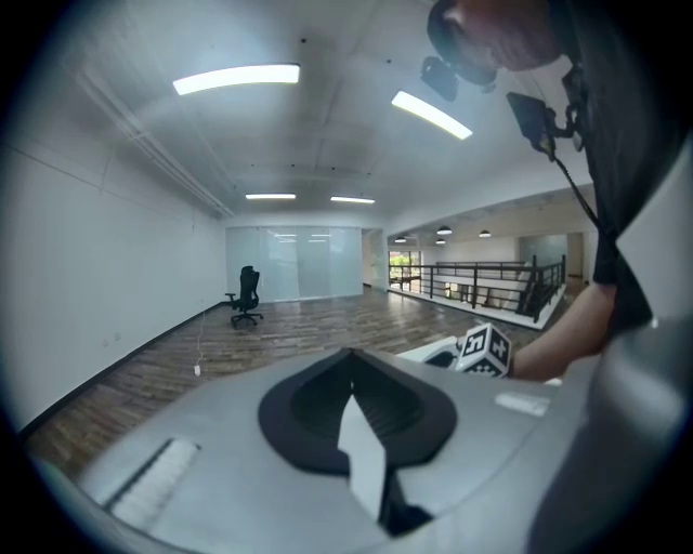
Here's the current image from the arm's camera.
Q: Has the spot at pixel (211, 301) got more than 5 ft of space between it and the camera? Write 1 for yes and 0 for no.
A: 1
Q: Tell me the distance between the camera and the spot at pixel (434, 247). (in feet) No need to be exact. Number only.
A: 17
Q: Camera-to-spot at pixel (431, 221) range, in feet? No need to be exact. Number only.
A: 12
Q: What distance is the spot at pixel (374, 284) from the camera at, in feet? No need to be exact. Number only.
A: 19
